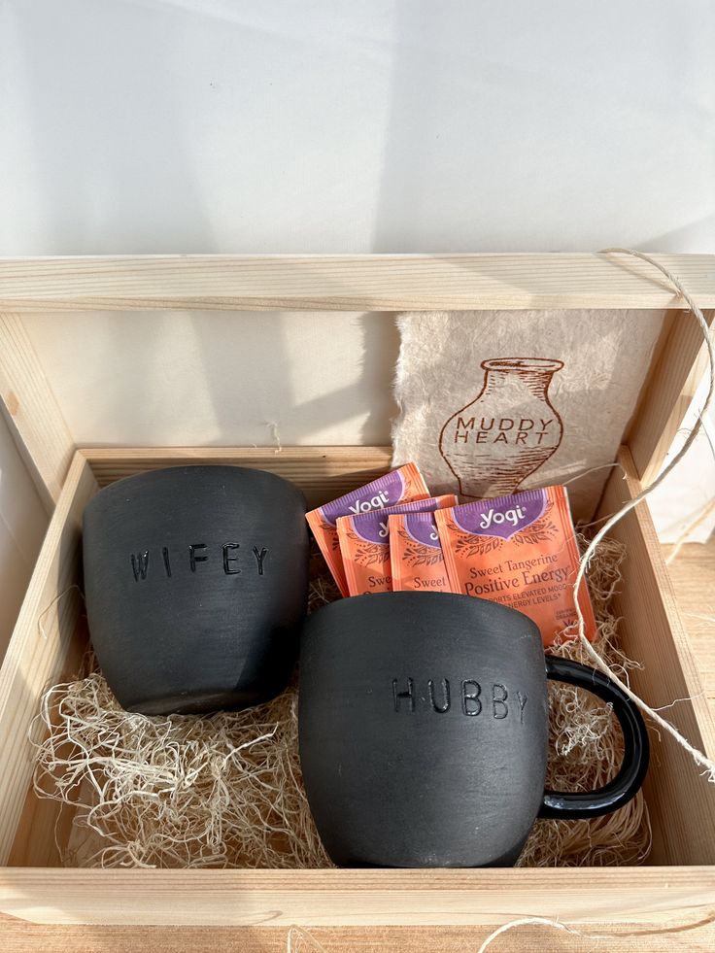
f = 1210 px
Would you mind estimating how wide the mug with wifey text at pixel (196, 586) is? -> 98 mm
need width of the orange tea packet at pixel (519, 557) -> 58 mm
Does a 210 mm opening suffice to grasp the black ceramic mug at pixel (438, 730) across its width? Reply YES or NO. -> YES
